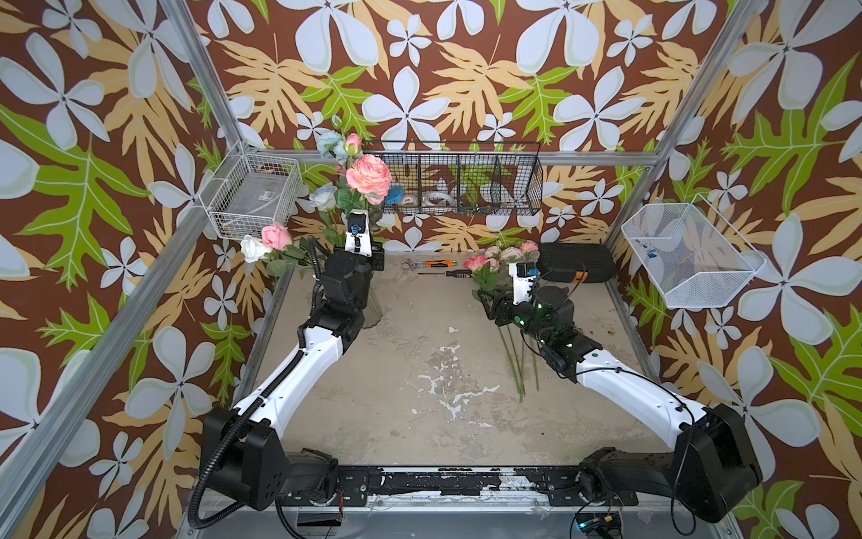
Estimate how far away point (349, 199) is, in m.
0.632
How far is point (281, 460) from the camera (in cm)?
44.2
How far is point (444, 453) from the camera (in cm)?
81.4
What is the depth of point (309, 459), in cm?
59.8
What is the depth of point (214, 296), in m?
0.838
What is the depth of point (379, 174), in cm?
57.2
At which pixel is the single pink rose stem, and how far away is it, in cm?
(493, 253), 117.4 cm
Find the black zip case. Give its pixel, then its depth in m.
(551, 258), 1.142 m
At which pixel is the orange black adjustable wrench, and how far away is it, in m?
(409, 264), 1.182 m
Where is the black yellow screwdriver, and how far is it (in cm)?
(467, 273), 114.3 cm
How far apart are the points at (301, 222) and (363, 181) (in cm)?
68.7
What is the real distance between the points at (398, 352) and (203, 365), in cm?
49.5
